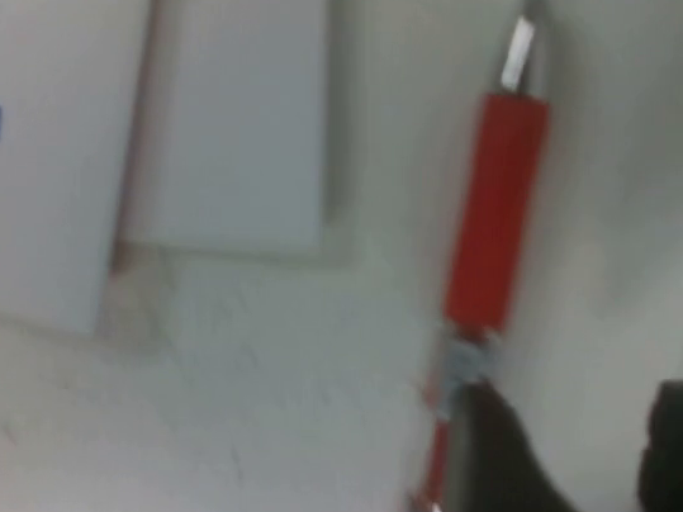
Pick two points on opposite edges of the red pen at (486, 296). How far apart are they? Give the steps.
Physical size ~ 1.2 cm
Opposite edges: (446, 288), (510, 301)
Apparent size = sqrt((510 - 446)**2 + (301 - 288)**2) = 65 px
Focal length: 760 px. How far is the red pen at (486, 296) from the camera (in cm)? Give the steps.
Distance from the camera = focal length * physical size / apparent size = 760 * 1.2 / 65 = 14.0 cm
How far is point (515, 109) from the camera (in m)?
0.142
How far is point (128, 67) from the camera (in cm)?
14.7
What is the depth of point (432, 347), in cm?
15.8
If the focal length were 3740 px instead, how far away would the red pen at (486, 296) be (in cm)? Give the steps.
Distance from the camera = focal length * physical size / apparent size = 3740 * 1.2 / 65 = 69.0 cm
